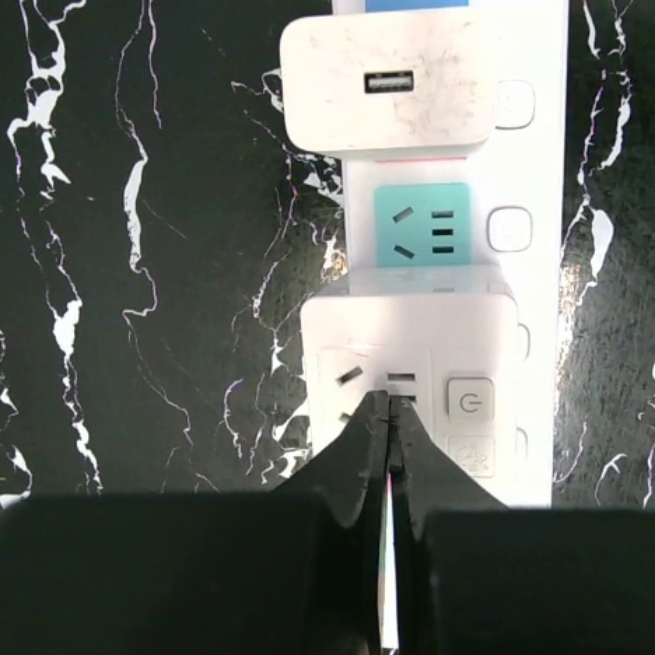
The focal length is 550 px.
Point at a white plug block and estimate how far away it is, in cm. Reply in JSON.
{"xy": [385, 84], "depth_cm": 13.5}
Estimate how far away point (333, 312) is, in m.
0.147
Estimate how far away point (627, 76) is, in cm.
20.4
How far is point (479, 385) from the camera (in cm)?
14.7
